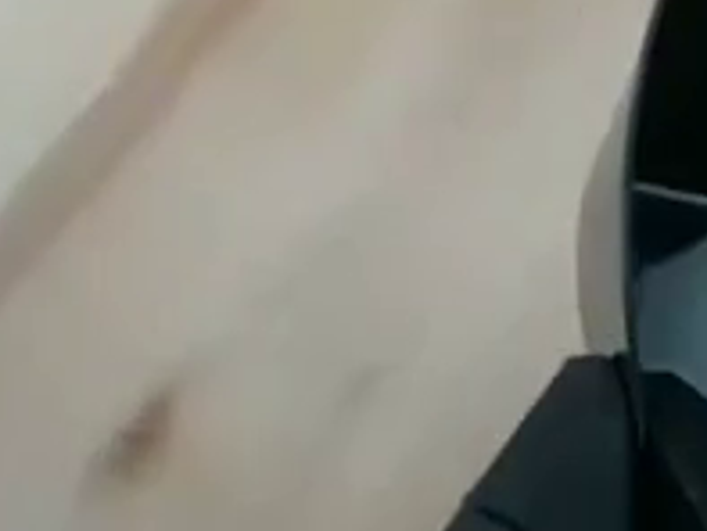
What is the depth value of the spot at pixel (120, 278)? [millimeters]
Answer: Approximately 227 millimeters.
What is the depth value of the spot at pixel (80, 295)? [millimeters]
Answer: Approximately 225 millimeters.
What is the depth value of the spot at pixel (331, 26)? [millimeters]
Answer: Approximately 244 millimeters.
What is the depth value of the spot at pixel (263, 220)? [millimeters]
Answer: Approximately 231 millimeters.
